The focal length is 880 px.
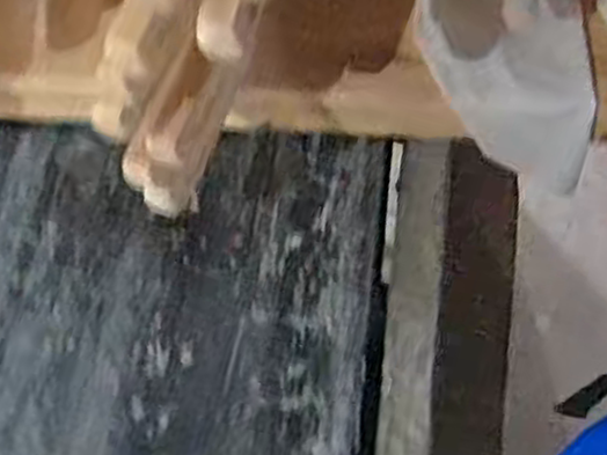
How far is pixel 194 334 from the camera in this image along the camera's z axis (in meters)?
0.785

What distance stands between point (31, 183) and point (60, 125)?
0.208 ft

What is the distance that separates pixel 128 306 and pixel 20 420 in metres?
0.129

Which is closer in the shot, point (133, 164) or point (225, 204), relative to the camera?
point (133, 164)

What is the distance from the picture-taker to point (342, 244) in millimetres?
819

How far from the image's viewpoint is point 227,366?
767 millimetres

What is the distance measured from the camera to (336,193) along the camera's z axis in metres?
0.845

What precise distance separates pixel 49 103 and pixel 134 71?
30.8 centimetres

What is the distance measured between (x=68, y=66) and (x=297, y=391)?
37.6 cm

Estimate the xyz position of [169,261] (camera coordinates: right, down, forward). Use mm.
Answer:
(-119, 31, 817)

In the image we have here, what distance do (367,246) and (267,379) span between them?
0.525 ft

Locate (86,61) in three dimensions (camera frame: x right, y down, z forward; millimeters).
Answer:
(-201, -154, 865)

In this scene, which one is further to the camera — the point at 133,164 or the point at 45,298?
the point at 45,298

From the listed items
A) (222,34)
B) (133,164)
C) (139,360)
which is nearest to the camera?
(222,34)

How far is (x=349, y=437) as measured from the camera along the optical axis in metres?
0.720

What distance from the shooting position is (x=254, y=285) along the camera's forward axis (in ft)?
2.638

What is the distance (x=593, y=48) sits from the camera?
807 millimetres

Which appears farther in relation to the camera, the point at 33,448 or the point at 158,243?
the point at 158,243

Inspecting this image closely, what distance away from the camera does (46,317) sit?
814 millimetres

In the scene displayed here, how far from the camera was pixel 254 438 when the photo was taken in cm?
72.7

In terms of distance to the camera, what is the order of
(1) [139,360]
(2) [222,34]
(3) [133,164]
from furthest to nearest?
(1) [139,360]
(3) [133,164]
(2) [222,34]

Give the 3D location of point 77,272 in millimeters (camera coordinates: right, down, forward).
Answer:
(-203, 42, 831)
